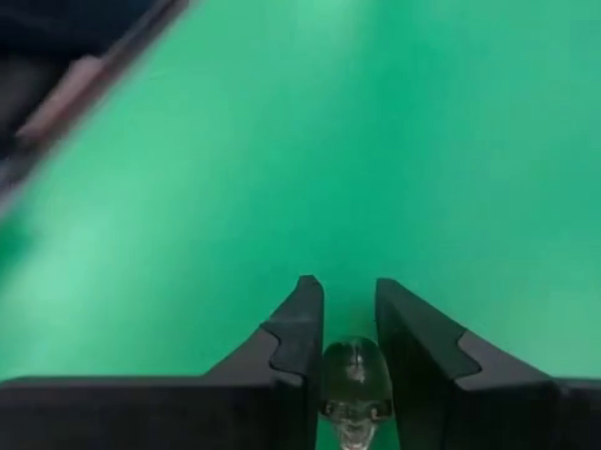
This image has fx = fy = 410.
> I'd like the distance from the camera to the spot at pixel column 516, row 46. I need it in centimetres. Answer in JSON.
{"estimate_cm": 15.1}
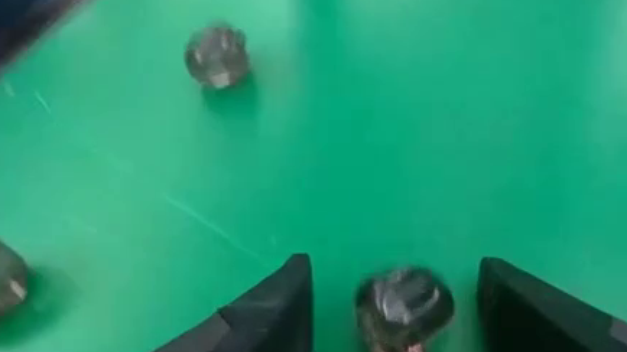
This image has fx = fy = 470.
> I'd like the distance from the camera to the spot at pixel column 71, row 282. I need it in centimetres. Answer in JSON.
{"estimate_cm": 13.2}
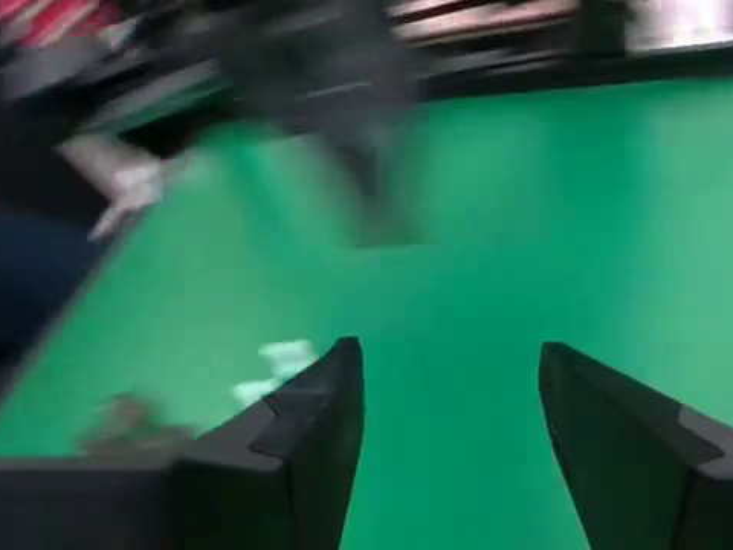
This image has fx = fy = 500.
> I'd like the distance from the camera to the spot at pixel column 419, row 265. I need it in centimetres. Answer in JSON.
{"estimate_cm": 30.2}
